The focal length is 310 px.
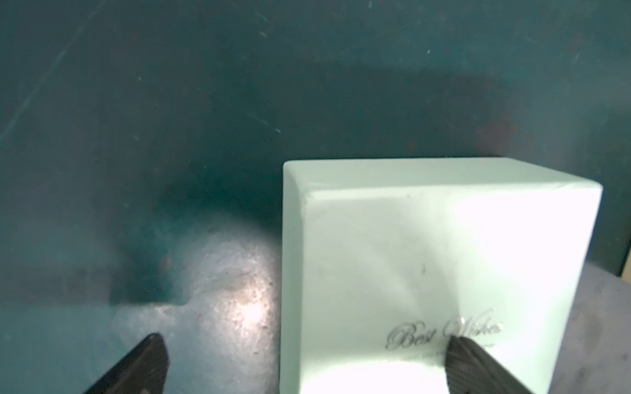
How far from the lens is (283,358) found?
11.6cm

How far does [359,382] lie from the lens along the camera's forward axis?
3.51 inches

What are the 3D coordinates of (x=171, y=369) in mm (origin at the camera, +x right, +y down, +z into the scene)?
(-53, 60, 116)

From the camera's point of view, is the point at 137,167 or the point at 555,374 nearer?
the point at 137,167

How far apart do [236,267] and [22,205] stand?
0.065 m

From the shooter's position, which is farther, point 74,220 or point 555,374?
point 555,374

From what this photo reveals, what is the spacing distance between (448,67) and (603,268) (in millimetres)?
129

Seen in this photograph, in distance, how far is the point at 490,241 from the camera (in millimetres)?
87

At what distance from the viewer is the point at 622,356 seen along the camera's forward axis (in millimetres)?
179

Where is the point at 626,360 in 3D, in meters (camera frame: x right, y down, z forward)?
(0.175, 0.086, 0.180)

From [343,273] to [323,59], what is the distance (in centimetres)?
6.1

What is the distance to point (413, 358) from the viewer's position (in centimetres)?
9.2

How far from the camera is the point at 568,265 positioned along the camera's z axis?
96mm

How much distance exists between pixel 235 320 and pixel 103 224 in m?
0.055

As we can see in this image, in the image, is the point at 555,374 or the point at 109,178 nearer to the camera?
the point at 109,178

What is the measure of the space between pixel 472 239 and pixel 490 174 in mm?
22

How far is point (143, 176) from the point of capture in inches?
3.69

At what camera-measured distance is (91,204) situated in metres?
0.093

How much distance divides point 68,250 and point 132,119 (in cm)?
4.4

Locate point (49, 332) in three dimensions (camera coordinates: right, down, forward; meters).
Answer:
(-0.088, 0.042, 0.101)

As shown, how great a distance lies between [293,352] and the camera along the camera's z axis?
0.306ft
